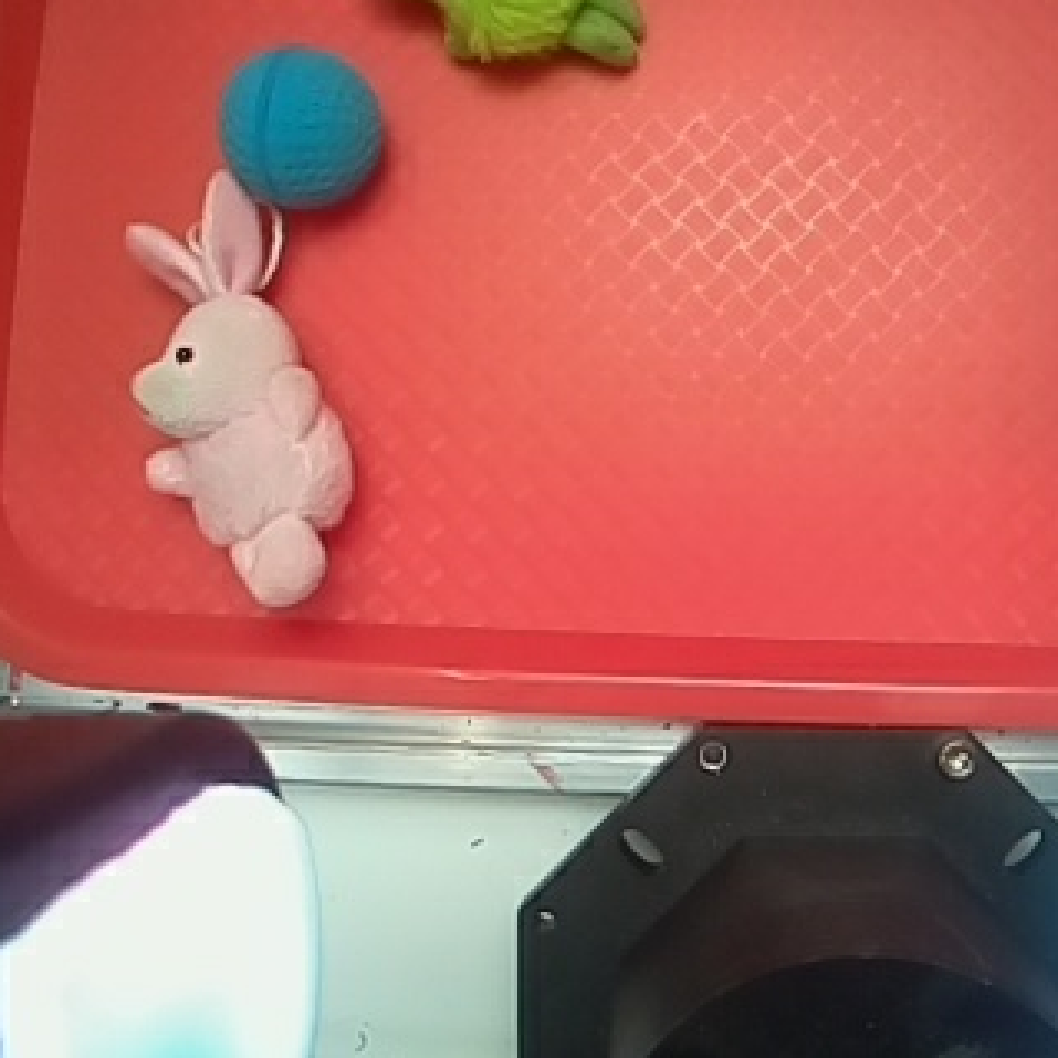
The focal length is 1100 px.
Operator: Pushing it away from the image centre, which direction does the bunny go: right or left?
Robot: Left
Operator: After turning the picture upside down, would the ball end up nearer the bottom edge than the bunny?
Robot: Yes
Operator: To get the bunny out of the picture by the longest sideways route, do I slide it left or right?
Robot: Right
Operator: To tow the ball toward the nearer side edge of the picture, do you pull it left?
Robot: Yes
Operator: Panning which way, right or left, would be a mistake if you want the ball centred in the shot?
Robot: Right
